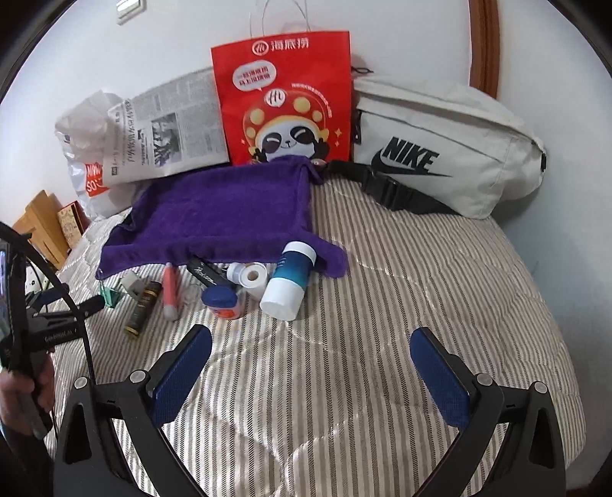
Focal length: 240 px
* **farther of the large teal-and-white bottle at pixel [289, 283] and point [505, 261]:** point [505, 261]
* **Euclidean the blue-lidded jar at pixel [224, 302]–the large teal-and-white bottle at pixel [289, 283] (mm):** 65
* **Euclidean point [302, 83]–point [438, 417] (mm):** 466
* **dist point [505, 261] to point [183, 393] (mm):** 384
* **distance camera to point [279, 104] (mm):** 330
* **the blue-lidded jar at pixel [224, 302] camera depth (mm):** 210
